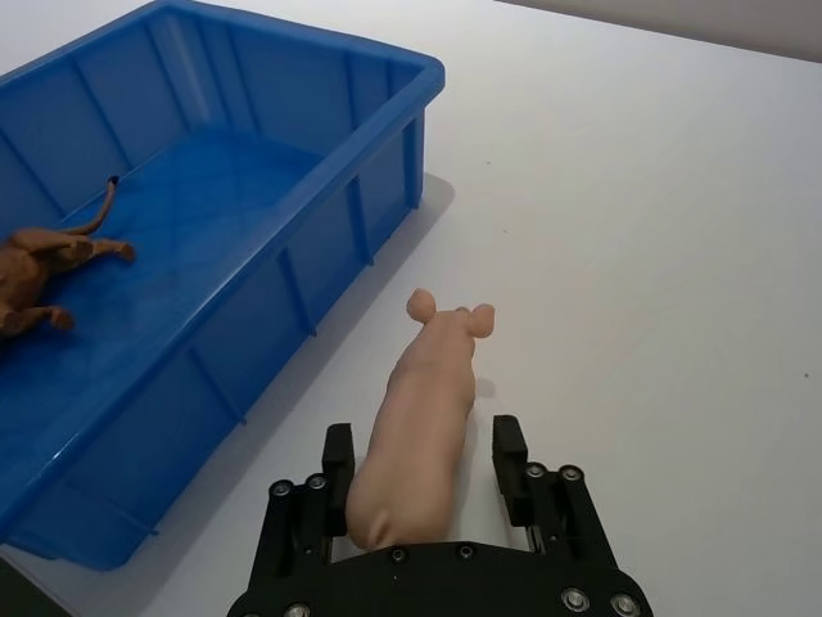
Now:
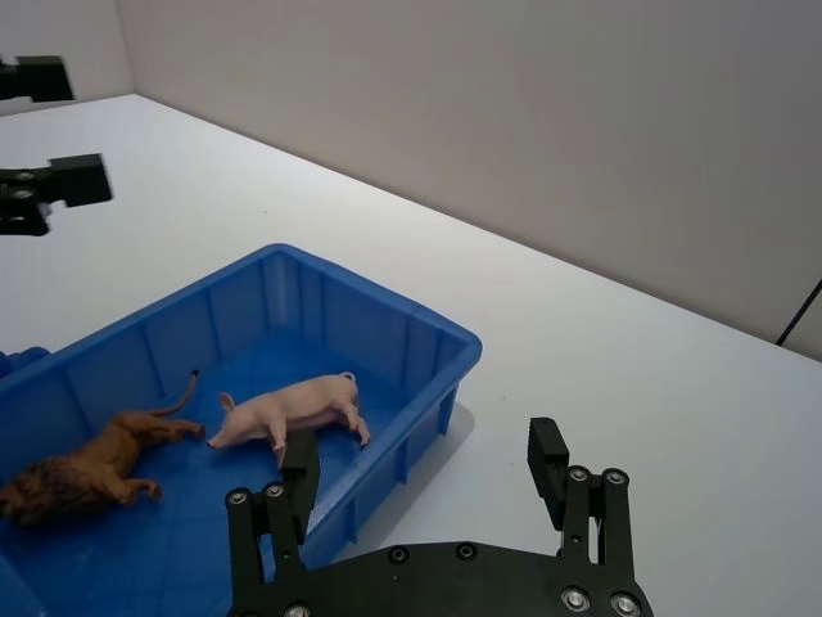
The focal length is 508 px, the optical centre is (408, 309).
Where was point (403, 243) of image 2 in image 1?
[351, 20]
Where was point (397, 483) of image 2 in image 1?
[364, 267]
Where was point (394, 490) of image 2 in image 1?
[360, 275]
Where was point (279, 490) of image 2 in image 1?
on the gripper
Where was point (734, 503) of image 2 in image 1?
[784, 233]
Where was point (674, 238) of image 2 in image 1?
out of view
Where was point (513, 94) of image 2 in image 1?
out of view
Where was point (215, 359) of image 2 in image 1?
[123, 167]
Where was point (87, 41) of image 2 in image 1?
out of view
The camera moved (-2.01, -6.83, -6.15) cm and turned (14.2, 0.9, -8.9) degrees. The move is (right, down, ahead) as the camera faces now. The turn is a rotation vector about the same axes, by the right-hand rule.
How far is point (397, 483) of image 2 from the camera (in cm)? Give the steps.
Same point in image 1: (364, 267)
Lens distortion: small
With the camera's turn undone = (364, 267) rotated by (-14.2, -0.9, 8.9) degrees = (353, 386)
Disparity in y = 386 - 483 = -97 px
Pixels from centre = 386 - 309 = 77 px
Depth = (focal length * move down - pixels from centre * move ahead) / disparity = (508 * (-6.83) - 77 * (-6.15)) / (-97) = (-3469.64 - (-473.55)) / (-97) = -2996.09 / (-97) = 30.9 cm
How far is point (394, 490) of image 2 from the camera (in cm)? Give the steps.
Same point in image 1: (360, 275)
Lens distortion: small
With the camera's turn undone = (360, 275) rotated by (-14.2, -0.9, 8.9) degrees = (347, 394)
Disparity in y = 394 - 490 = -96 px
Pixels from centre = 394 - 309 = 85 px
Depth = (focal length * move down - pixels from centre * move ahead) / disparity = (508 * (-6.83) - 85 * (-6.15)) / (-96) = (-3469.64 - (-522.75)) / (-96) = -2946.89 / (-96) = 30.7 cm
